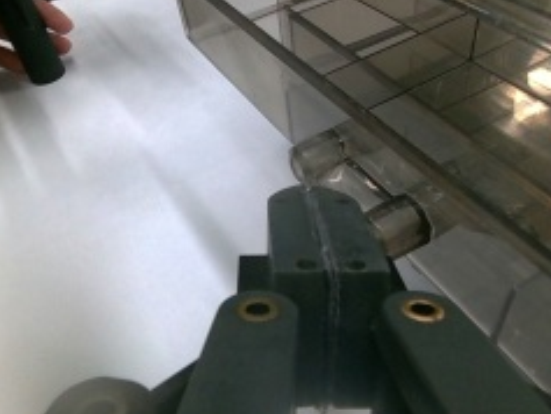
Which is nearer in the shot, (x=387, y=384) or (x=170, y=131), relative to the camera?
(x=387, y=384)

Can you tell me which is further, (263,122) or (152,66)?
(152,66)

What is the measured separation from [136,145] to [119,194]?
0.120ft

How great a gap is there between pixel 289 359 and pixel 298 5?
0.167 m

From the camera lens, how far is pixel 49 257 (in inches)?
8.78

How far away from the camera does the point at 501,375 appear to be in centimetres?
5.7

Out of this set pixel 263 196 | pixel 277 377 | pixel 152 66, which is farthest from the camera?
pixel 152 66

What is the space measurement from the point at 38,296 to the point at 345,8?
0.172 meters

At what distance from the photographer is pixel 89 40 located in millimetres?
360

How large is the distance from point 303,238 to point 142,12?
1.128 feet

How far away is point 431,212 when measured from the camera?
0.090 metres

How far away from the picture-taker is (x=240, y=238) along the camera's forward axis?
0.216 m

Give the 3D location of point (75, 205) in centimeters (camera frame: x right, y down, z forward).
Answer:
(-9.7, -0.1, 24.3)

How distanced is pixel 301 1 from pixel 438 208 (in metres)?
0.137

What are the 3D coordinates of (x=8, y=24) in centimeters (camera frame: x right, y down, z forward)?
(-16.1, -11.0, 29.6)

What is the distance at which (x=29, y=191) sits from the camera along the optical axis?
25.5 centimetres

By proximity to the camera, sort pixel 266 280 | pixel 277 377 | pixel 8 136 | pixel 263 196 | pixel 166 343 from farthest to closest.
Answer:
pixel 8 136 > pixel 263 196 > pixel 166 343 > pixel 266 280 > pixel 277 377

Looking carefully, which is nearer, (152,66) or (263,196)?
(263,196)

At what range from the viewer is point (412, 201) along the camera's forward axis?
9.4 cm

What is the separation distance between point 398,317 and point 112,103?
269mm

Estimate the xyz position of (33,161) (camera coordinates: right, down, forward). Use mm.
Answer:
(-132, -25, 273)

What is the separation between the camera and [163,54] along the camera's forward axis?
330 mm

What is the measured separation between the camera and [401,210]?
0.096 m
